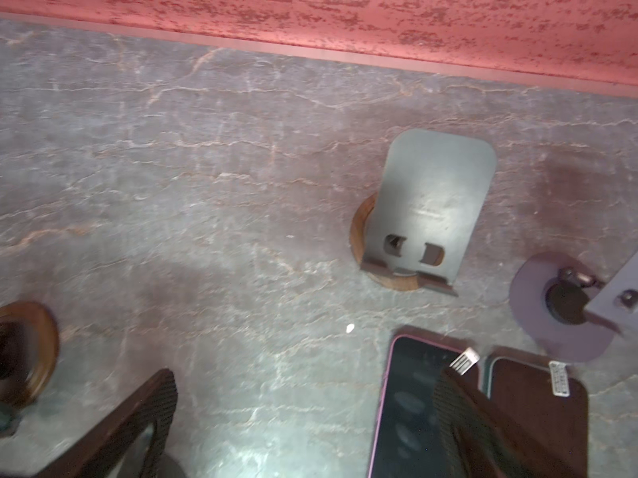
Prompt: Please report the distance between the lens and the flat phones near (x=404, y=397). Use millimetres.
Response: 225

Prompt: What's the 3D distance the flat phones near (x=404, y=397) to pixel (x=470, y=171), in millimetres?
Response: 169

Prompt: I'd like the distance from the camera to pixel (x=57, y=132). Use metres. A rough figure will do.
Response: 0.30

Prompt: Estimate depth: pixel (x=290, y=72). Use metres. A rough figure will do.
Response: 0.32

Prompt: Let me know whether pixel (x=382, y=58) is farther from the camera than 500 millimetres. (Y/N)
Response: N.

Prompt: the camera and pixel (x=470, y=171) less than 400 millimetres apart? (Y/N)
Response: Y.

